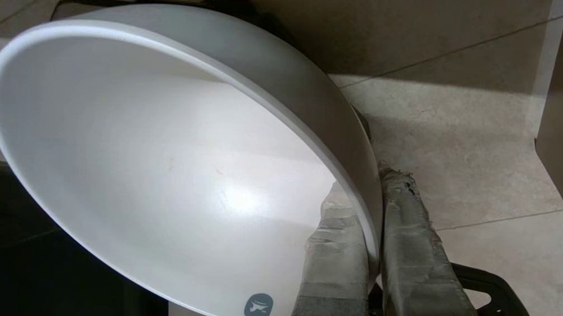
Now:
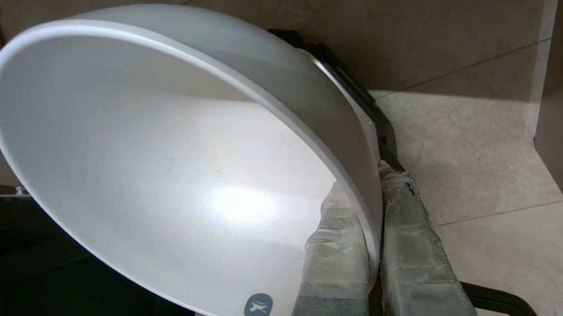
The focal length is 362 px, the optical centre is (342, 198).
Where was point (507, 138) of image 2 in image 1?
[503, 137]
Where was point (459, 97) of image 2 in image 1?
[448, 87]
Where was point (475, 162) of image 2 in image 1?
[464, 164]
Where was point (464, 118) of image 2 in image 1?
[453, 112]
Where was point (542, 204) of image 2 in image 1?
[539, 213]
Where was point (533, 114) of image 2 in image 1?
[536, 109]
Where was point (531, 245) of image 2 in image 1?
[523, 258]
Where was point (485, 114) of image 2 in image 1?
[478, 107]
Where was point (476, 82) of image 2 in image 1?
[469, 68]
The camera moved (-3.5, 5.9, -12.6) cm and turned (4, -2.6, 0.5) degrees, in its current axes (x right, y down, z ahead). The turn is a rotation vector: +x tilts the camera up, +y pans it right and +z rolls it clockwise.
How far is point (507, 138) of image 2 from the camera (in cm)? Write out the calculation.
Match in image 1: (503, 137)
Lens distortion: small
Corrected for the turn = (503, 137) rotated by (-4, 2.6, -0.5) degrees = (521, 160)
Shift in y = 160 − 138 = 22 px
Pixels from centre = 160 − 198 = -38 px
Depth = (focal length × move down − pixels from centre × move ahead) / shift = (362 × 5.9 − (-38) × (-12.6)) / 22 = (2135.8 − 478.8) / 22 = 1657 / 22 = 75.3 cm
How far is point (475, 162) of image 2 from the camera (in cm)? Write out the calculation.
Match in image 1: (464, 164)
Lens distortion: small
Corrected for the turn = (464, 164) rotated by (-4, 2.6, -0.5) degrees = (482, 188)
Shift in y = 188 − 162 = 26 px
Pixels from centre = 188 − 198 = -10 px
Depth = (focal length × move down − pixels from centre × move ahead) / shift = (362 × 5.9 − (-10) × (-12.6)) / 26 = (2135.8 − 126) / 26 = 2009.8 / 26 = 77.3 cm
